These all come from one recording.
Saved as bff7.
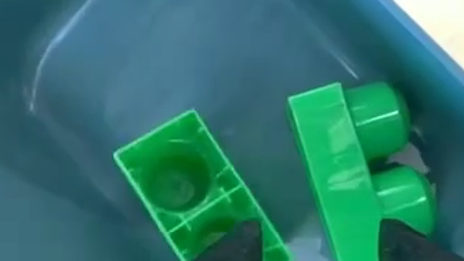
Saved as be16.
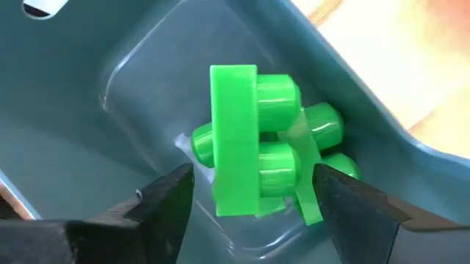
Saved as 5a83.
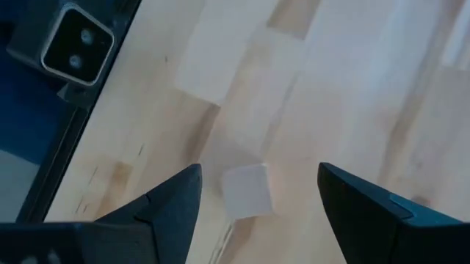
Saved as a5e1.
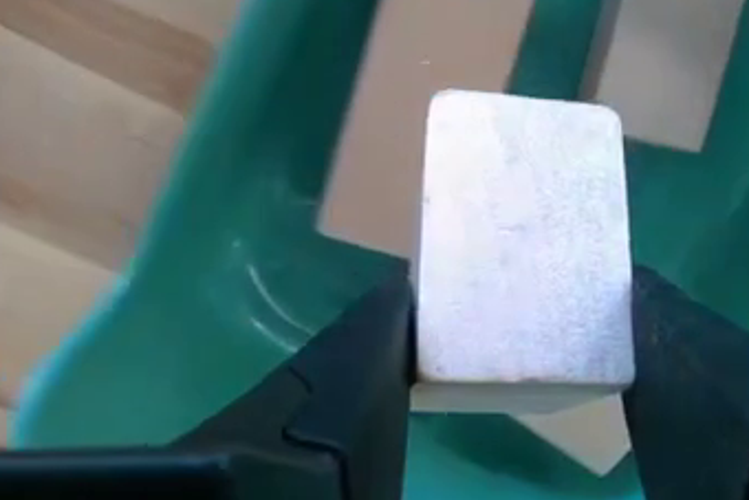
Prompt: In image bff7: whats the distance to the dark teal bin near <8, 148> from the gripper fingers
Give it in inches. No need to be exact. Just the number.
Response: 5

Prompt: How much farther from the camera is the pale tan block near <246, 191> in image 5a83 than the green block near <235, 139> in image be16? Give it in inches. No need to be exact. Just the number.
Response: 3

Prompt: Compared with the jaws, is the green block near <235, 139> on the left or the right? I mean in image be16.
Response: left

